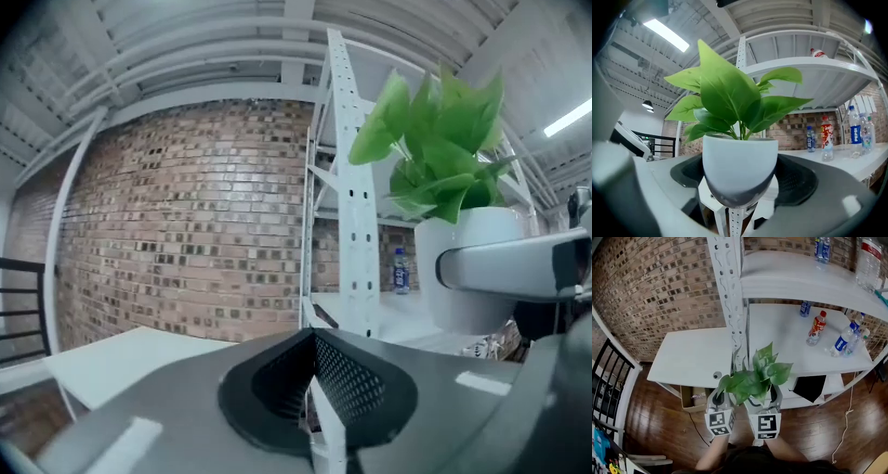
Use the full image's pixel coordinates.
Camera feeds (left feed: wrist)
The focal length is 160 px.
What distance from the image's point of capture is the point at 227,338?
69.9cm

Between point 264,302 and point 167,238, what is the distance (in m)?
0.64

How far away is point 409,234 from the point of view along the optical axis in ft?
2.88

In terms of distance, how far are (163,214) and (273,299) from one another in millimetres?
792

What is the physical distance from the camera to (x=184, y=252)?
0.79m

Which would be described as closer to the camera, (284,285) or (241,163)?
(284,285)

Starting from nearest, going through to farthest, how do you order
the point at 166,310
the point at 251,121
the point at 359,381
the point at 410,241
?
the point at 359,381 → the point at 166,310 → the point at 410,241 → the point at 251,121

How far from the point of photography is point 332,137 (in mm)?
842

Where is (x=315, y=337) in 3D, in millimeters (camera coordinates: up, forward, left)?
(-66, 96, -12)

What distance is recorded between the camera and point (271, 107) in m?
1.03

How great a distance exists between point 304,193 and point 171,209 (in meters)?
0.76

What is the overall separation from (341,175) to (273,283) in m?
0.67

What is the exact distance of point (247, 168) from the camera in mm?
906

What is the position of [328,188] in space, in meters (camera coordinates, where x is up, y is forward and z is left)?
(0.184, 0.593, -0.119)

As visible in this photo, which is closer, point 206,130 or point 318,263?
point 318,263

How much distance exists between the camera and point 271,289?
767 millimetres

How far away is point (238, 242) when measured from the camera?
81.1 centimetres

